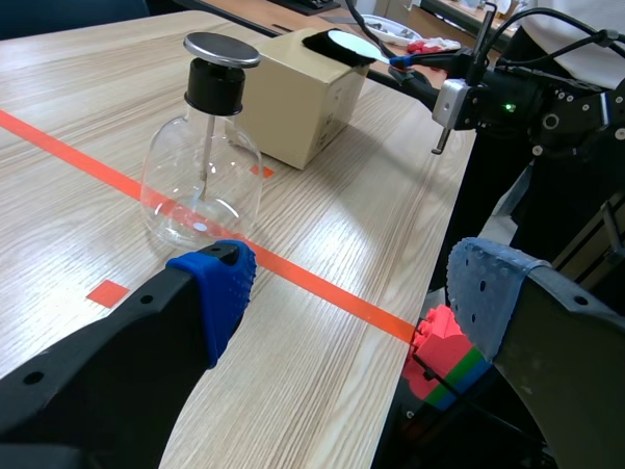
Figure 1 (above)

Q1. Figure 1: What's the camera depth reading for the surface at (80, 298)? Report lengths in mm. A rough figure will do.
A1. 279 millimetres

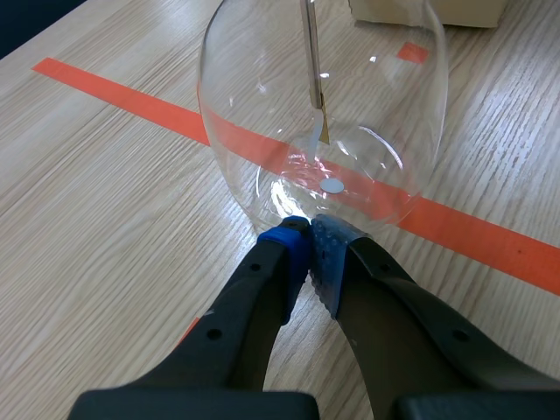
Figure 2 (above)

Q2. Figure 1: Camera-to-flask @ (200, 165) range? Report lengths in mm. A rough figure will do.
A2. 290 millimetres

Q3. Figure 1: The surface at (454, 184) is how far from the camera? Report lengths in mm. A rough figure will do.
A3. 536 millimetres

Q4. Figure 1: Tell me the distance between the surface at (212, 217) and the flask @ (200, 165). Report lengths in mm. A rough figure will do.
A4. 43 millimetres

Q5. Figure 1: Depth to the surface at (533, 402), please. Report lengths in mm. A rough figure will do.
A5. 94 millimetres

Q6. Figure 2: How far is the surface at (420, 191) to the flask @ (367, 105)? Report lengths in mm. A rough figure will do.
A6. 66 millimetres

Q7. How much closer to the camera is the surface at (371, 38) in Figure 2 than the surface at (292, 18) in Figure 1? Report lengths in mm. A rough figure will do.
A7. 697 millimetres

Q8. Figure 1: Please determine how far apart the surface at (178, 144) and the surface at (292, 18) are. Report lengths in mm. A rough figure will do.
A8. 775 millimetres

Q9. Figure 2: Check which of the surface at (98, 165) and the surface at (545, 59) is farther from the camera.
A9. the surface at (98, 165)

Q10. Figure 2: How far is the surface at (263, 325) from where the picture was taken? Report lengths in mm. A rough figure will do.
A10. 83 millimetres

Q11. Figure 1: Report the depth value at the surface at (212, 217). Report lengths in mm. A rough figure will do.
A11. 314 millimetres

